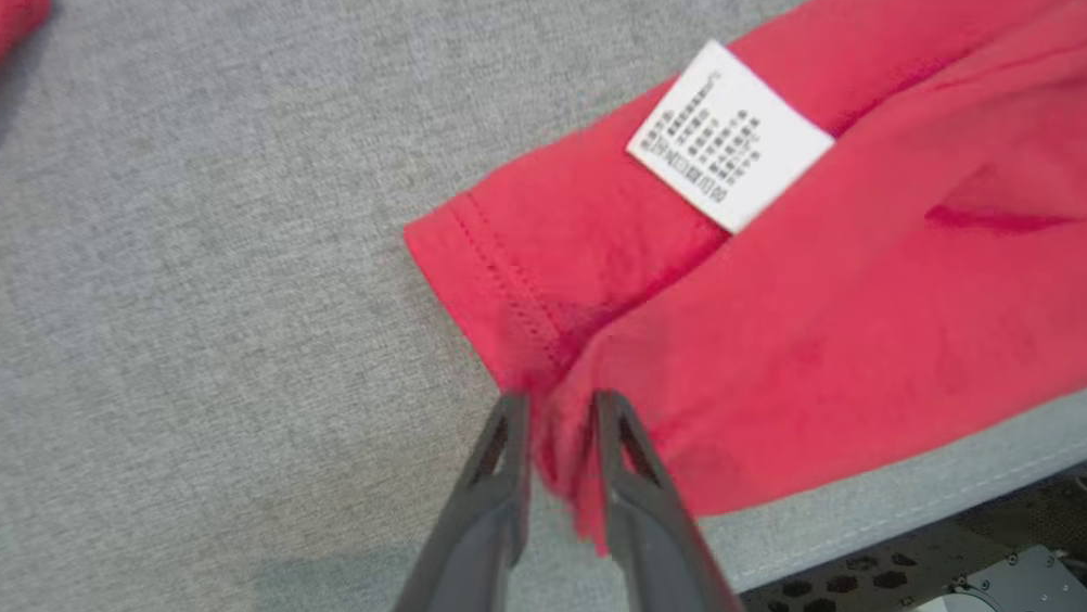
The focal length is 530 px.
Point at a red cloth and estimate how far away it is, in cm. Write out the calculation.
Location: (1013, 244)
Edges: (802, 6), (971, 432)
Apparent size = √((971 − 802)² + (432 − 6)²) = 458 px
Actual size ≈ 11.9 cm
Depth = focal length × actual size ÷ apparent size = 530 × 11.9 ÷ 458 = 13.8 cm
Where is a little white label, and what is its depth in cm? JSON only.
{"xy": [724, 141], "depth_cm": 11.5}
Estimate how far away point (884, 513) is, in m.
0.16
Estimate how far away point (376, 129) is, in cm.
13.1
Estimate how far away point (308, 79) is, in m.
0.13
